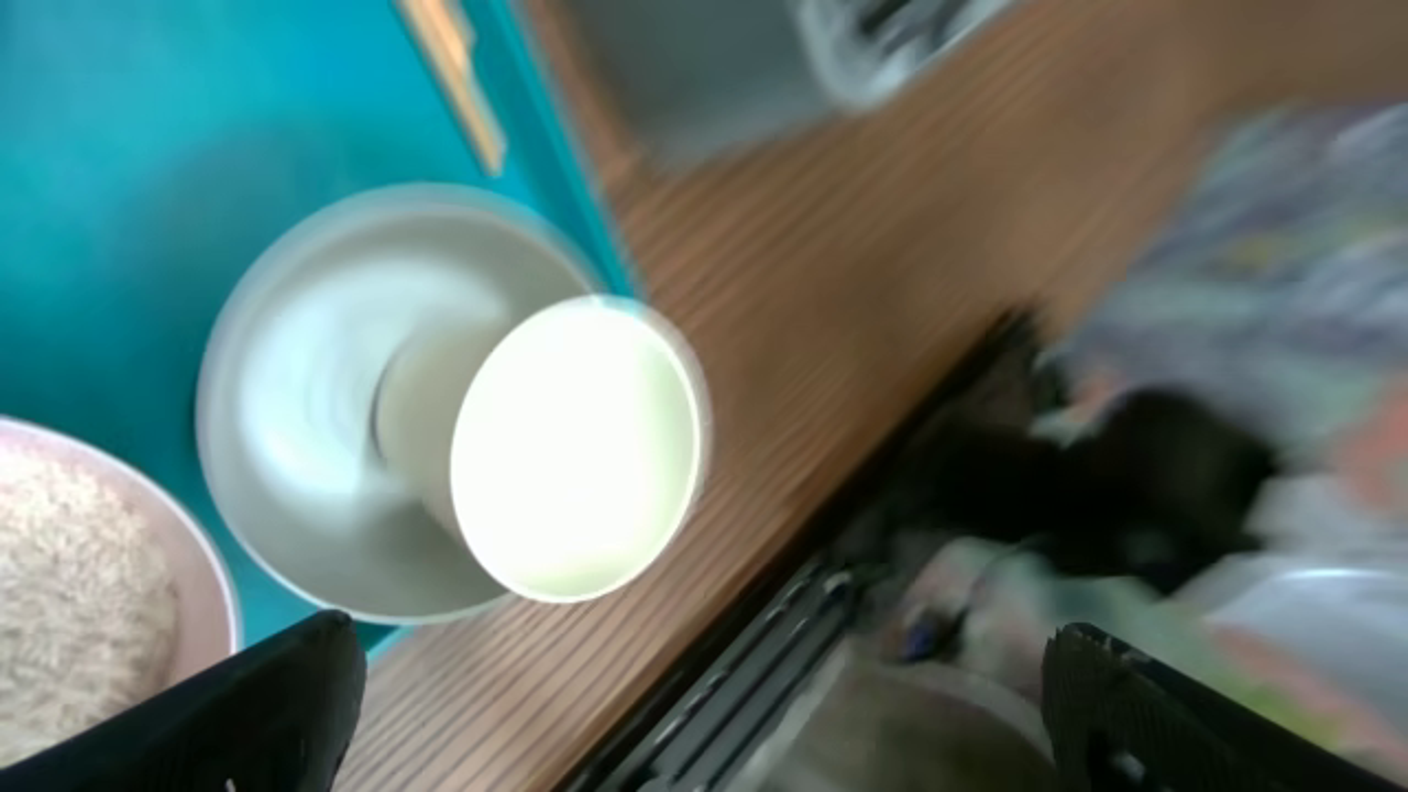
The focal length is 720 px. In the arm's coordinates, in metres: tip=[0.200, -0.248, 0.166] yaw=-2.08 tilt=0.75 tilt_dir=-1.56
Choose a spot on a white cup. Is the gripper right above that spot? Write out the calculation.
White cup: pixel (540, 421)
Going straight down, the gripper lands at: (460, 513)
Offset right in the picture ≈ 0.022 m
Offset up in the picture ≈ 0.019 m
Picture right, in the arm's axes = (cos(yaw), sin(yaw)) = (cos(-2.08), sin(-2.08)) = (-0.487, -0.873)
Picture up, in the arm's axes = (-sin(yaw), cos(yaw)) = (0.873, -0.487)
Move = offset right × picture right + offset up × picture up = 0.022 × (-0.487, -0.873) + 0.019 × (0.873, -0.487) = (0.006, -0.028) m
Target = tip + move = (0.200, -0.248) + (0.006, -0.028) = (0.206, -0.276) m
Distance to move = √(0.006² + (-0.028)²) = 0.029 m
Lined up (within 0.02 m)? 0.029 ≥ 0.02, so no
